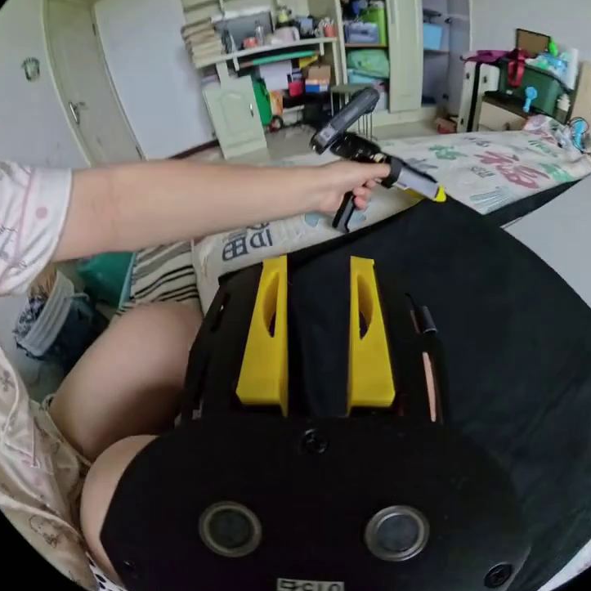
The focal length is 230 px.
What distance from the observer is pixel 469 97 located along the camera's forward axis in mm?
1252

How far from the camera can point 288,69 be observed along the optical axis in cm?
176.0

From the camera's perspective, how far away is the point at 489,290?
25.0 centimetres

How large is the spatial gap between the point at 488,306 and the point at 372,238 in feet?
0.68

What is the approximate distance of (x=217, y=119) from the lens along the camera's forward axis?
1865mm

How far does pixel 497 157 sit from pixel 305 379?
0.92 meters

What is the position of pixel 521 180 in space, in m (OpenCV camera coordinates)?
(0.659, -0.319, 0.414)

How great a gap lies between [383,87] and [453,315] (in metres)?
2.95

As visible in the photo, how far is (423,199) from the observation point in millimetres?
382

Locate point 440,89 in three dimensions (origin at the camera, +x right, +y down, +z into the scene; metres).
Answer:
(1.892, -2.712, 1.896)

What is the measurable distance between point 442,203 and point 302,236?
281mm

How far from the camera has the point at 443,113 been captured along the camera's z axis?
6.495ft

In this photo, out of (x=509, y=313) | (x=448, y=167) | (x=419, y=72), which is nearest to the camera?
(x=509, y=313)

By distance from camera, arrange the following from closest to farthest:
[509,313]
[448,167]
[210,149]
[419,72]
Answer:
[509,313], [448,167], [419,72], [210,149]

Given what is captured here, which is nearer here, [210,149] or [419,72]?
[419,72]

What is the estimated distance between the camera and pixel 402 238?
0.34 meters

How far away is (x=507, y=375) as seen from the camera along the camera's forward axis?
0.618ft

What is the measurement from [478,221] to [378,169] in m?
0.21

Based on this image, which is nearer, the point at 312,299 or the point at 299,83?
the point at 312,299

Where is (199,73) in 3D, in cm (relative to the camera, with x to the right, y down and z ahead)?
(-118.2, -243.3, 173.6)

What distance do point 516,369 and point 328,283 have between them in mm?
273

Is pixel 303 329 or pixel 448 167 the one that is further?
pixel 448 167

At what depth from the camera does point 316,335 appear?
11.02 inches
